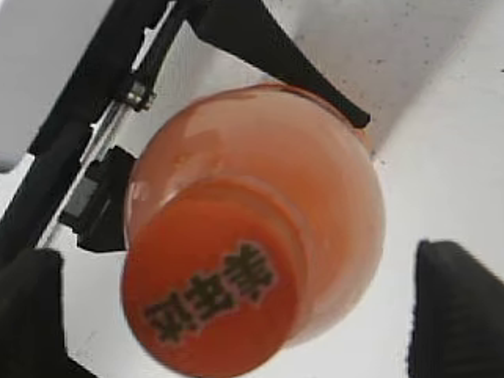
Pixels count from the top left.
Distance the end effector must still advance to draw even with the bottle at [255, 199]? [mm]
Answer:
10 millimetres
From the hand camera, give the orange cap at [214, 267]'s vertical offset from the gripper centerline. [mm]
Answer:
7 millimetres up
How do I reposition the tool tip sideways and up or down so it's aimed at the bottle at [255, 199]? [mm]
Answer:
3 millimetres to the right, 13 millimetres up
